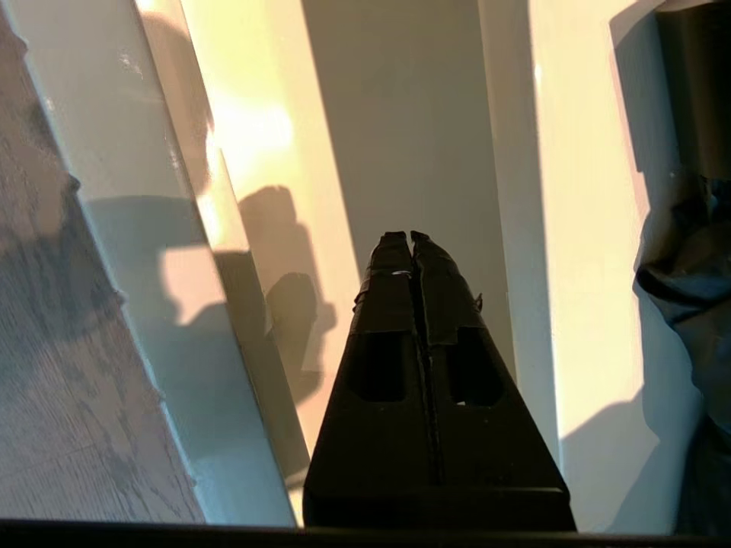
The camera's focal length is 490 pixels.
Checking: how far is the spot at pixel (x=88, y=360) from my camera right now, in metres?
~0.487 m
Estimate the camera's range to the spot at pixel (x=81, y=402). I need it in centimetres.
~49.5 cm
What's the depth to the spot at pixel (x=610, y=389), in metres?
~0.151 m
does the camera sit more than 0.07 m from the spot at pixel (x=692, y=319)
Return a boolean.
True
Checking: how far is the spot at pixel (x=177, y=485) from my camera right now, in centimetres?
~55.8 cm
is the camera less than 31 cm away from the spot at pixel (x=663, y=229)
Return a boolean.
True
